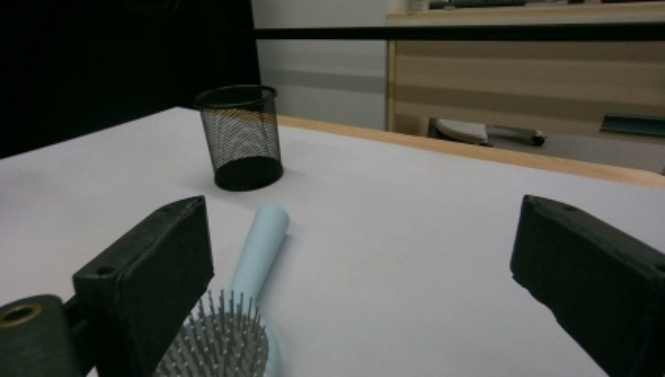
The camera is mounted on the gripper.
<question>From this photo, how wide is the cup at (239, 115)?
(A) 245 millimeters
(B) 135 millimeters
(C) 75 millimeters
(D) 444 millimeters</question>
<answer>(C)</answer>
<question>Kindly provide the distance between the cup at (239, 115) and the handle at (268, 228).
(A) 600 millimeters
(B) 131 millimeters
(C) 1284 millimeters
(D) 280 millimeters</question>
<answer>(B)</answer>
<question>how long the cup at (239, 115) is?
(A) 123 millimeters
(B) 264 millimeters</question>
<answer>(A)</answer>
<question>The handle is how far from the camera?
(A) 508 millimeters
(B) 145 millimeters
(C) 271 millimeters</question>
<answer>(C)</answer>
